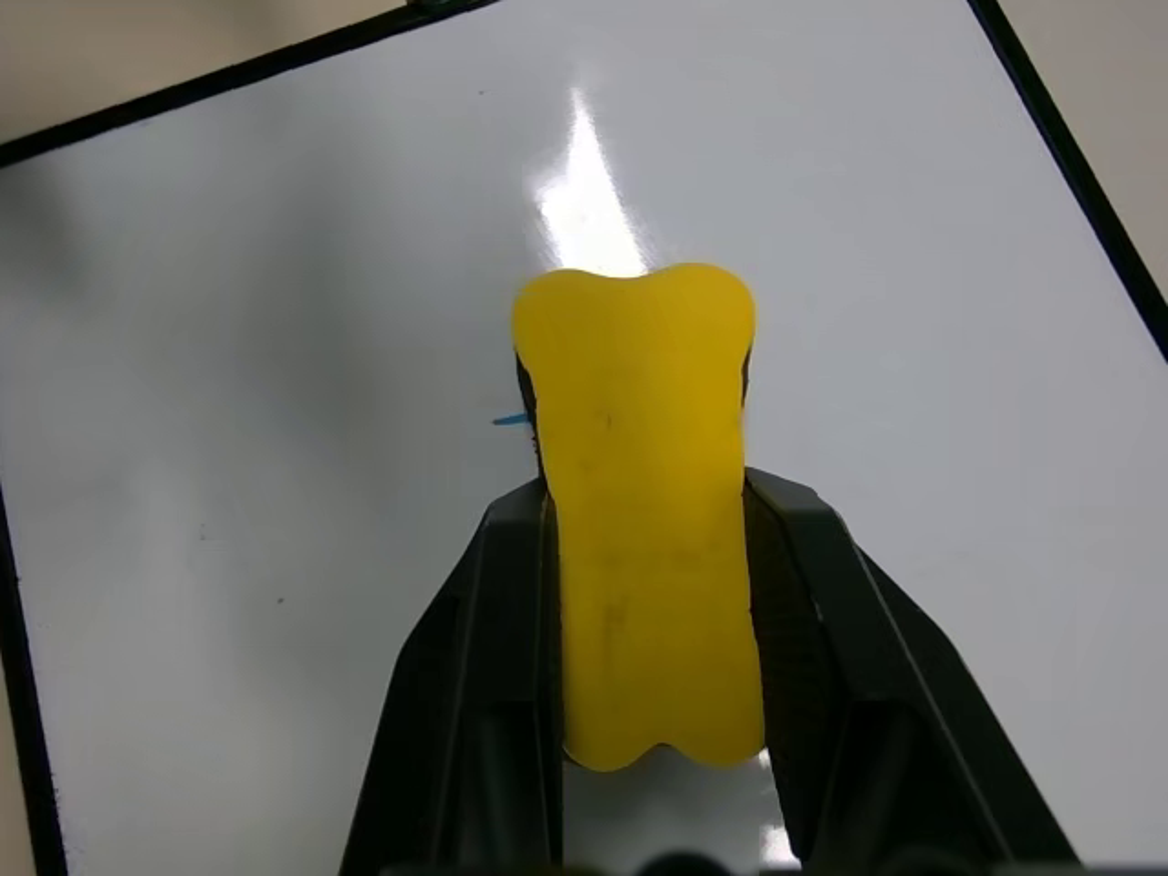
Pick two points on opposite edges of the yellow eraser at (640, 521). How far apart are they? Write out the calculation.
Real size: about 6.1 cm
Endpoints: (632, 278), (648, 750)
Size in pixels = sqrt((648 - 632)^2 + (750 - 278)^2) = 472 px
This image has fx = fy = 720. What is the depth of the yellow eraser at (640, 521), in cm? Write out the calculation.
Distance from the camera = focal length * real size / size in pixels = 720 * 6.1 / 472 = 9.3 cm
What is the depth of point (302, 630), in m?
0.117
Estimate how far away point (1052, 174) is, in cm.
13.5
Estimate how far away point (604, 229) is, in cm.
13.1
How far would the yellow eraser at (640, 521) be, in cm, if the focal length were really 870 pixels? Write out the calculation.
Distance from the camera = focal length * real size / size in pixels = 870 * 6.1 / 472 = 11.2 cm
